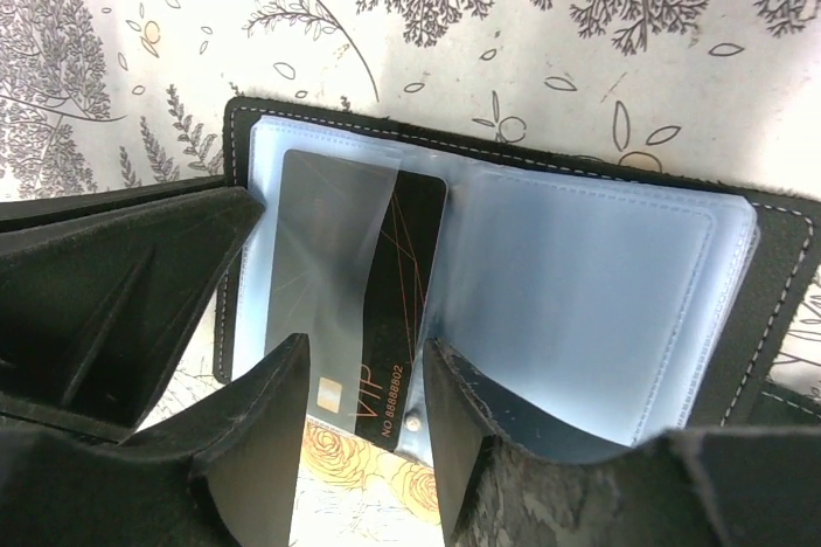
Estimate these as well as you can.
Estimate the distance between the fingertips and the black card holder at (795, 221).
10.6 cm away.
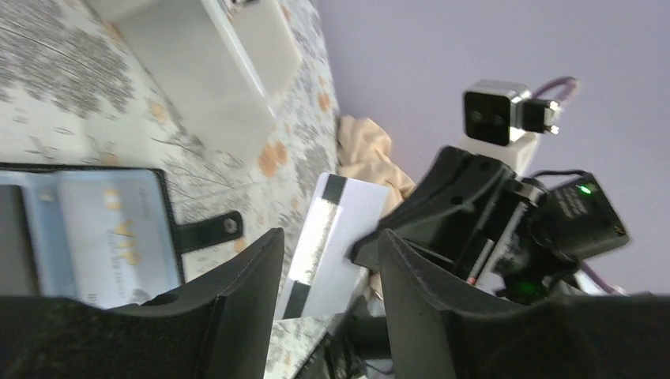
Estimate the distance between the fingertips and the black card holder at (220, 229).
12.5 cm away.
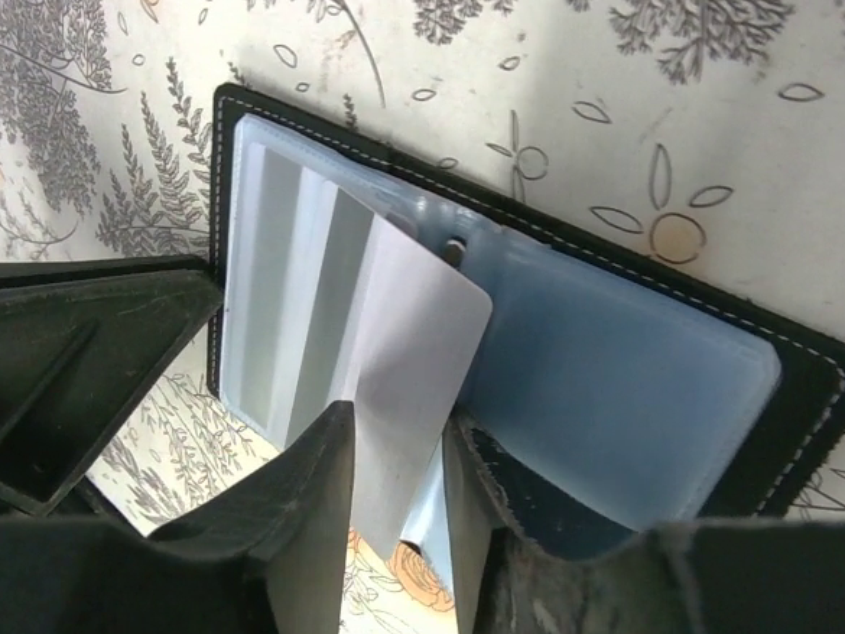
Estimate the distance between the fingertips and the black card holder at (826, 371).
8.6 cm away.
